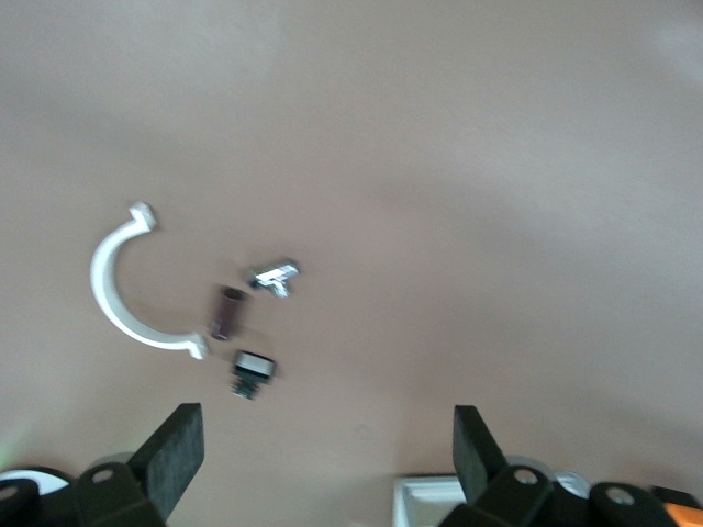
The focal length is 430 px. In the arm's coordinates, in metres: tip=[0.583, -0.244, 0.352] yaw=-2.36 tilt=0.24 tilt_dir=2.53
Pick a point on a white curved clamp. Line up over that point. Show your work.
White curved clamp: at (143, 222)
Going straight down, the gripper lands at: (331, 223)
Gap right in the image: about -0.209 m
Gap up in the image: about 0.013 m
Image right, in the arm's axes = (cos(yaw), sin(yaw)) = (cos(-2.36), sin(-2.36)) = (-0.710, -0.704)
Image up, in the arm's axes = (-sin(yaw), cos(yaw)) = (0.704, -0.710)
Move = gap right * image right + gap up * image up = -0.209 * (-0.710, -0.704) + 0.013 * (0.704, -0.710) = (0.158, 0.138) m
New position = tip + move = (0.583, -0.244) + (0.158, 0.138) = (0.741, -0.106) m
Distance to move = sqrt(0.158^2 + 0.138^2) = 0.210 m
Lined up already (within 0.02 m)? 0.210 >= 0.02, so no
